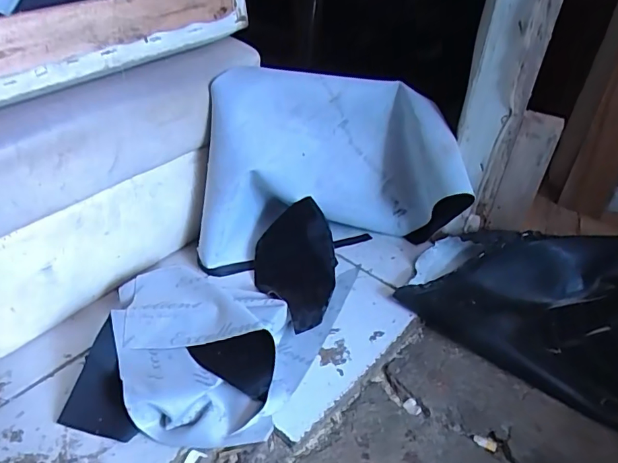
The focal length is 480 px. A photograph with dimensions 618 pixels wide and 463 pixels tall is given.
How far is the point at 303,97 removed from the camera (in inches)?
29.59

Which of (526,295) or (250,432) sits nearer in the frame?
(250,432)

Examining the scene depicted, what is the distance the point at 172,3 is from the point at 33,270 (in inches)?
15.13

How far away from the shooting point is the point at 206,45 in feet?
2.320

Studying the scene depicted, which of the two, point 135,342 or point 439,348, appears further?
point 439,348

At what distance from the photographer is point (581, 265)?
0.736 metres

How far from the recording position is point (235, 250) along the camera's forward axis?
30.53 inches

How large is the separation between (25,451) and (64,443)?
4.1cm

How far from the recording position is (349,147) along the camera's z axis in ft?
2.600

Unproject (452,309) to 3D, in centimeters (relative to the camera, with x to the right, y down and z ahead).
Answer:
(21.2, 11.5, 71.1)

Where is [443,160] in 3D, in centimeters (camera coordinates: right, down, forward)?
(19.5, -10.3, 70.0)

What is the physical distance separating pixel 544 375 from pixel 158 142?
617 millimetres

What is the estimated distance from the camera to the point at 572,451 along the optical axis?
568 millimetres

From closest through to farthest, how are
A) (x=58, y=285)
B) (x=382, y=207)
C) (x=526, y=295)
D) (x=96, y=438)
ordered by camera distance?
1. (x=96, y=438)
2. (x=58, y=285)
3. (x=526, y=295)
4. (x=382, y=207)

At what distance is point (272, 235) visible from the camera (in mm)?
769

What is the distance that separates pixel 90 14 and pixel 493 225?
64.5 centimetres

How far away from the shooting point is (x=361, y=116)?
78.2 centimetres

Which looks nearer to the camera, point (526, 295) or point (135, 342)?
point (135, 342)

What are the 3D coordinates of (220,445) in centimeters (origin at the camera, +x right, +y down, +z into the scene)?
(-10.1, 24.5, 55.2)

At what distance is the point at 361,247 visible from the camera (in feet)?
2.756

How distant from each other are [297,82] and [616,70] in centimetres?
51.1

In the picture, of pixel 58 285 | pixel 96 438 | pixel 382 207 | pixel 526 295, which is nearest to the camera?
pixel 96 438

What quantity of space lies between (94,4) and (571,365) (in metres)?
0.750
